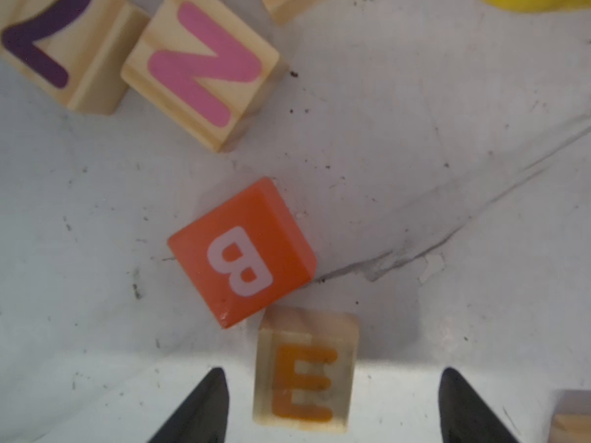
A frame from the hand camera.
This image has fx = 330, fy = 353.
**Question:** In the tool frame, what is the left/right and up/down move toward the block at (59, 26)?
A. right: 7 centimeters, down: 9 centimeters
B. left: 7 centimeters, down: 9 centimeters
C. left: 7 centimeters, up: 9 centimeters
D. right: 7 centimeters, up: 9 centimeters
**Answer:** C. left: 7 centimeters, up: 9 centimeters

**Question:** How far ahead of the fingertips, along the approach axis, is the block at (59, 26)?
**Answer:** 3 centimeters

